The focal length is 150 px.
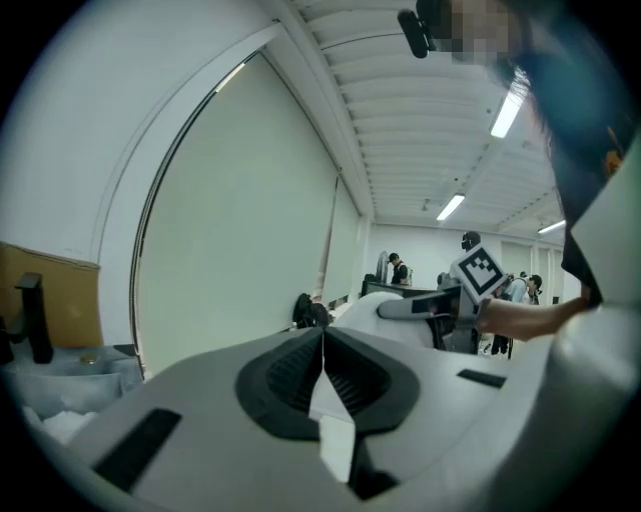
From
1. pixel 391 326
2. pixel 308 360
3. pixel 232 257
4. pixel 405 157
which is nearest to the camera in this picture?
pixel 308 360

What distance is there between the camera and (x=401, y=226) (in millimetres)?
3845

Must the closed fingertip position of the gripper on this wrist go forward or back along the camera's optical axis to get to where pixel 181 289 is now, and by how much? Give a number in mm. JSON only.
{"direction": "forward", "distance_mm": 381}

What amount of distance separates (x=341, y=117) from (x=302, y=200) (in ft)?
3.52

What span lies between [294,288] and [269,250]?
49.7 cm

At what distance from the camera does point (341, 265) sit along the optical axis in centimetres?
249.4

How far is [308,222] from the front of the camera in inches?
57.83

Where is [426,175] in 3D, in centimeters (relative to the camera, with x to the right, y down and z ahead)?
(176.7, -133.1, 205.9)

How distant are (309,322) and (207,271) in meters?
1.02

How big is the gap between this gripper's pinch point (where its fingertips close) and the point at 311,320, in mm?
1379

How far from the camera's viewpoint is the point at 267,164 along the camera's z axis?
0.88m

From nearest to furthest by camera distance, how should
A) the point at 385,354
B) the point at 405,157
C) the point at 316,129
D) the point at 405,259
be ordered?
the point at 385,354 < the point at 316,129 < the point at 405,157 < the point at 405,259

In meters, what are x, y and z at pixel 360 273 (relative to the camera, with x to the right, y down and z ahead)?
(0.882, 0.427, 3.310)

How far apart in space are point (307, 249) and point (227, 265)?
865 millimetres

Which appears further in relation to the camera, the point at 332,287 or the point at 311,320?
the point at 332,287

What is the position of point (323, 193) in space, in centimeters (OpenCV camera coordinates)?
(2.6, -70.9, 167.3)

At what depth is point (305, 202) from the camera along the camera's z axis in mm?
1378

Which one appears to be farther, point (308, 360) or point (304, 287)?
point (304, 287)

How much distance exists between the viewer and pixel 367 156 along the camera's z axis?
6.579 feet

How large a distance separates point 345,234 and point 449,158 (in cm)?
202.5

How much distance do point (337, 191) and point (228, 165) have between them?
1.64 meters

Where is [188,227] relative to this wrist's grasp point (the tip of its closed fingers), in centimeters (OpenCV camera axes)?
(-55.9, -16.7, 39.7)

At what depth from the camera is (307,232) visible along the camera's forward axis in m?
1.47

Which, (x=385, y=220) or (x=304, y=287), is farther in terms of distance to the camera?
(x=385, y=220)

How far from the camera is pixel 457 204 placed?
2.06 meters

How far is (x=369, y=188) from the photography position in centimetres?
277.4

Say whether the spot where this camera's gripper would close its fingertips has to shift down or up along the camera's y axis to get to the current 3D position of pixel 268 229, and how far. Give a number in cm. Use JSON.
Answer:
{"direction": "up", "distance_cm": 22.4}
